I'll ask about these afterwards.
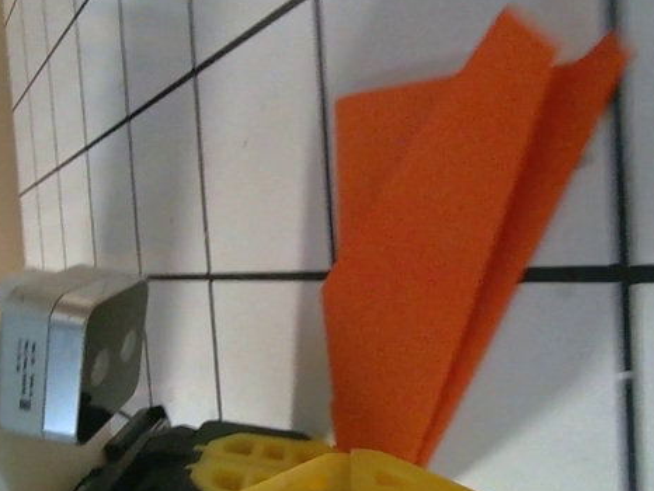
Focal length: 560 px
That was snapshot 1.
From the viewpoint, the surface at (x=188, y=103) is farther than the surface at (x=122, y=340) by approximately 111 mm.
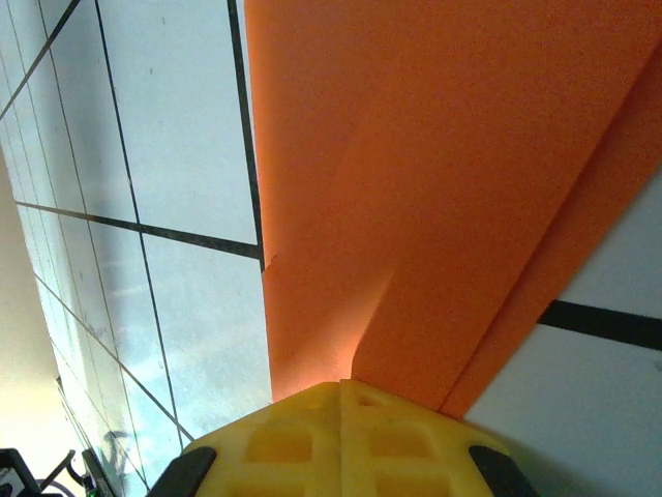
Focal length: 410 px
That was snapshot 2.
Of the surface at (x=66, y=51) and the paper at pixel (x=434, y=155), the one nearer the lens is the paper at pixel (x=434, y=155).
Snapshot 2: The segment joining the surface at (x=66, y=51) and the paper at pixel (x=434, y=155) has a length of 226 mm.
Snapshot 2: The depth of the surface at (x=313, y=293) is 94 mm.
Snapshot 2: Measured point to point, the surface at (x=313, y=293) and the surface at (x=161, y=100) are 89 mm apart.
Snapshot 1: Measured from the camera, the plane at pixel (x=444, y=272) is 146 mm away.
